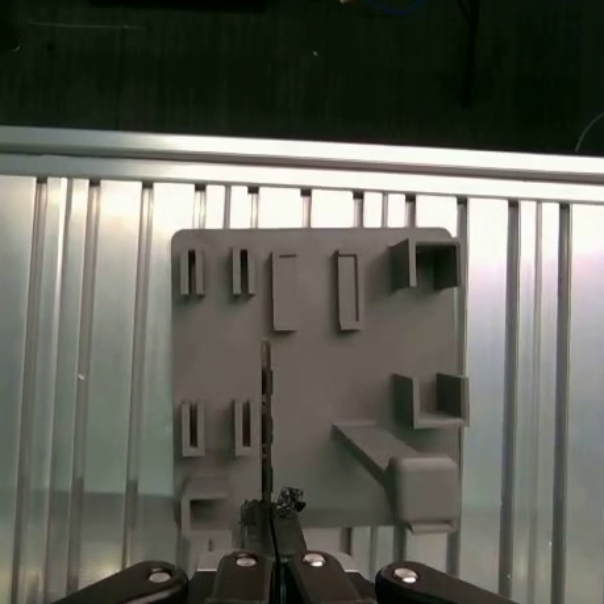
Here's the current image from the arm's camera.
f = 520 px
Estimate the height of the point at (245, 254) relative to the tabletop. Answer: It's 0.018 m up.
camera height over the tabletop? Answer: The camera is at 0.385 m.
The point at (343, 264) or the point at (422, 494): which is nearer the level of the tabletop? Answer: The point at (343, 264) is lower.
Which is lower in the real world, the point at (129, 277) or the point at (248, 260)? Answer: The point at (129, 277) is lower.
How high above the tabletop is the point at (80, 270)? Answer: Its height is 0.000 m.
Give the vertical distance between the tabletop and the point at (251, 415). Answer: It's 0.022 m up.
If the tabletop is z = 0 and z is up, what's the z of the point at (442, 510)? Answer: It's 0.145 m up.
